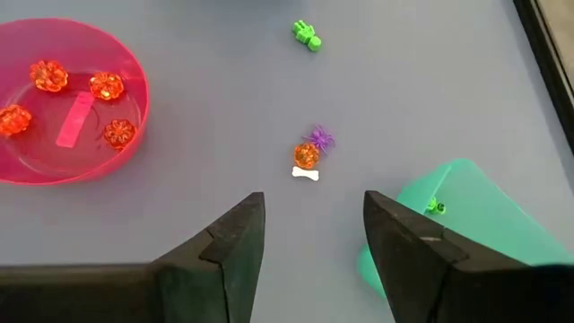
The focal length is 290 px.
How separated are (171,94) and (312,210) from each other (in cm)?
16.3

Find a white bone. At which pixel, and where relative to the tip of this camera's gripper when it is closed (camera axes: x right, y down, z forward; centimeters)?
(305, 173), offset (0.7, -0.7, 15.6)

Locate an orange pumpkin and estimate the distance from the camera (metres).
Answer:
(306, 155), 0.267 metres

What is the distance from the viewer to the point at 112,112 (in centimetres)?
23.9

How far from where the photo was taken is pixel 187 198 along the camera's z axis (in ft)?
0.785

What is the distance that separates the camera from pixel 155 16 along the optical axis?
27.6 cm

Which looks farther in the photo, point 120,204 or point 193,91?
point 193,91

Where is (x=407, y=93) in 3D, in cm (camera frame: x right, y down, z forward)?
(13.8, -7.5, 32.9)

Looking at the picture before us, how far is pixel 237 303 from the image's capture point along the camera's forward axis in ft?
0.233

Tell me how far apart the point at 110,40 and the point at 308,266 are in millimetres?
242

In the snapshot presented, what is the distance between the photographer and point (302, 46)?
31.0 cm

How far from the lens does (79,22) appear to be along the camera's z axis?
21.4cm

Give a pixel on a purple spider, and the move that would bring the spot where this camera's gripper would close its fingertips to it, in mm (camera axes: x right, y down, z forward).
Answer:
(319,138), offset (22, -39, 172)

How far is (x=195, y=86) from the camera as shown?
0.877 feet

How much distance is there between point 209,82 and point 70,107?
0.113 m

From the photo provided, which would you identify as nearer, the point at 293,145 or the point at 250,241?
the point at 250,241

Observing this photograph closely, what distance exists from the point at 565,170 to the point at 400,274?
42.9 cm

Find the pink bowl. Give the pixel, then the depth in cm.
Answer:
(63, 99), 23.2 cm

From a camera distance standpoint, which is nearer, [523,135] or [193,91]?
[193,91]

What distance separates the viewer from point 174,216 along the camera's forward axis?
0.233 m

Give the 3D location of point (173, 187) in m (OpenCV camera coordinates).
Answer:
(-0.092, 0.023, 0.239)
